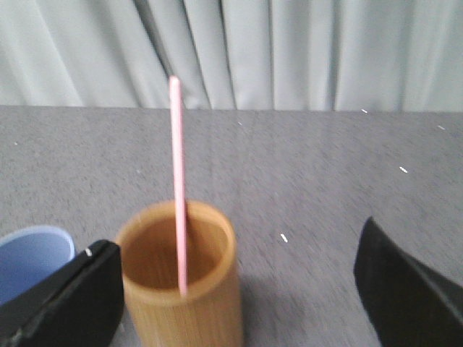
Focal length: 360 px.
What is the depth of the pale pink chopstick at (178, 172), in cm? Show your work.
Actual size ≈ 14.6 cm
Opposite edges: (174, 76), (184, 295)
Apparent size = √((184 - 174)² + (295 - 76)²) = 219 px
Depth = focal length · actual size / apparent size = 360 · 14.6 / 219 = 24.0 cm
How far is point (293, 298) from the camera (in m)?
0.34
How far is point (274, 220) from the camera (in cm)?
42.5
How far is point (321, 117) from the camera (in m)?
0.61
